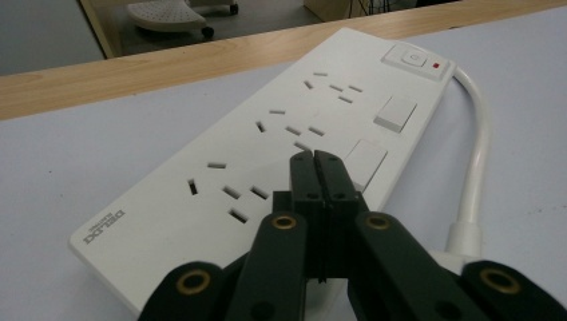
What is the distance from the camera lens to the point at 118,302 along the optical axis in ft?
0.360

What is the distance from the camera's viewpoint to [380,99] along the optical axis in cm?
15.8

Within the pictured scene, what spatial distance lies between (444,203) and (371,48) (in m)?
0.111

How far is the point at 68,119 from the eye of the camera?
6.95 inches

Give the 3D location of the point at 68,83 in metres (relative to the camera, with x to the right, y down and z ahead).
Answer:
(-0.176, -0.063, 0.236)

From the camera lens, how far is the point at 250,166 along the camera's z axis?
0.124 meters

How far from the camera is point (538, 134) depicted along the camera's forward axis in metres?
0.181

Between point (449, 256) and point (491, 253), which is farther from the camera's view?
point (491, 253)

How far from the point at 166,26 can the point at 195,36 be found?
16.9 centimetres

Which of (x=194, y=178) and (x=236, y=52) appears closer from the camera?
(x=194, y=178)

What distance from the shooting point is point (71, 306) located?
0.108 meters

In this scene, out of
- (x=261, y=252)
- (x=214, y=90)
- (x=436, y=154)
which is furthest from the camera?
(x=214, y=90)

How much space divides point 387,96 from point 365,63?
0.034 metres

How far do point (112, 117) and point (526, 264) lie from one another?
230 mm

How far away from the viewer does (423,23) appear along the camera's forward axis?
0.329m

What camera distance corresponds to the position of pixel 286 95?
0.516 ft

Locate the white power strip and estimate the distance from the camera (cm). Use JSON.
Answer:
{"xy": [288, 134], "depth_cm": 13.7}

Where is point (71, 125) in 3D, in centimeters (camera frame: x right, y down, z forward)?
(-12.8, -2.2, 17.4)
